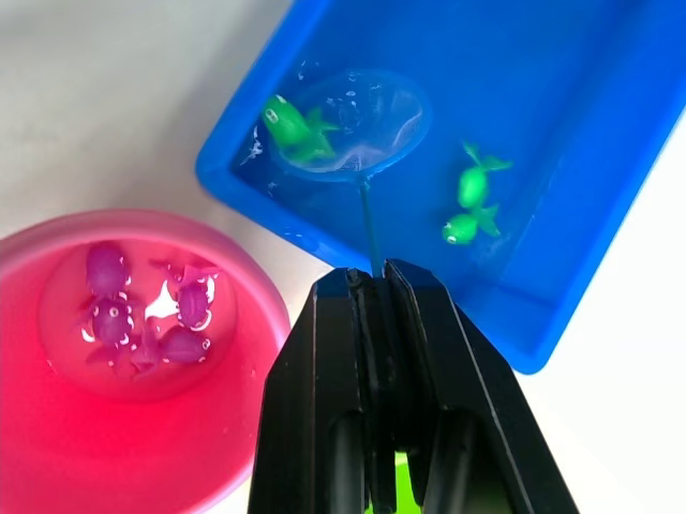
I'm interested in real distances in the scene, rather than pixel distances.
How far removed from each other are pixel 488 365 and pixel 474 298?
0.599 feet

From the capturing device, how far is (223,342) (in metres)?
0.199

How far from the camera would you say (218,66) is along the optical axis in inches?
7.79

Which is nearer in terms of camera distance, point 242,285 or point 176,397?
point 242,285

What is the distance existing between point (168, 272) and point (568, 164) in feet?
0.737

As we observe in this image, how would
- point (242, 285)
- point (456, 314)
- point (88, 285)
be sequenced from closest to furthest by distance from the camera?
point (456, 314)
point (242, 285)
point (88, 285)

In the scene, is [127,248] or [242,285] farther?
[127,248]

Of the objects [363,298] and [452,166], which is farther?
[452,166]

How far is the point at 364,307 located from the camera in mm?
75

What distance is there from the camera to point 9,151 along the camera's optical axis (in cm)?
17.8

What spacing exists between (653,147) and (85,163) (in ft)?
0.884

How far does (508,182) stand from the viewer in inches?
9.36

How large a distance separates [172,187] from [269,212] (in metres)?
0.055

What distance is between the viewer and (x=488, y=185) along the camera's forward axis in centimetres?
23.4

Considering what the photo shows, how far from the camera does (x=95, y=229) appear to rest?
0.389 ft

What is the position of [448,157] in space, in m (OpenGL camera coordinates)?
(0.057, 0.052, -0.227)

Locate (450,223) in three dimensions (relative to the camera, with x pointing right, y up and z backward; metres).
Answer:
(0.058, 0.017, -0.226)

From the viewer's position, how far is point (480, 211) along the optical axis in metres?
0.234

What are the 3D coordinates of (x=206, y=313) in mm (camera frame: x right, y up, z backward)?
(-65, -28, -198)

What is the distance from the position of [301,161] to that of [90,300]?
0.114 m

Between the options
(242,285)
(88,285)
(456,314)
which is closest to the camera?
(456,314)

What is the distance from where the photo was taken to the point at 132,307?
190 mm
